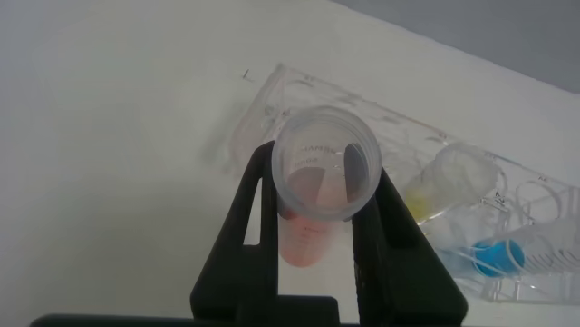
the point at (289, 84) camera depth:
31.8 centimeters
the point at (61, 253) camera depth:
24.0 centimeters
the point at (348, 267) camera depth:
24.4 centimeters
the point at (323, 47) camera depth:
34.2 centimeters
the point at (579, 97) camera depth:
32.6 centimeters
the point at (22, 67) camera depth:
31.2 centimeters
